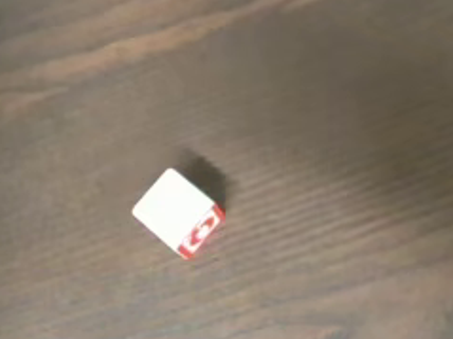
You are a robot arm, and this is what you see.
The red-and-white block at pixel 177,211 lies at roughly 12 in from the camera.
